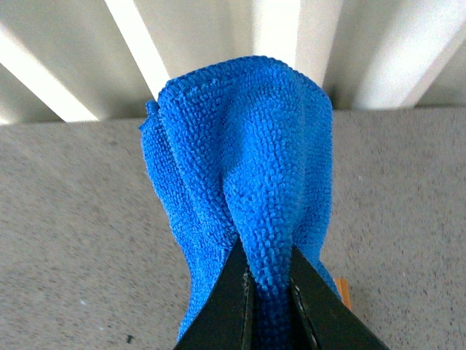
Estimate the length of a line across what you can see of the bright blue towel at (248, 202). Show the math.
Real span ≈ 6.9 cm
Edges: (164, 205), (330, 201)
Span in pixels = √((330 - 164)² + (205 - 201)²) = 166 px
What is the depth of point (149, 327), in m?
0.298
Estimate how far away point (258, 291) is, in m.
0.071
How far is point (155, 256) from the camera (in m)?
0.330
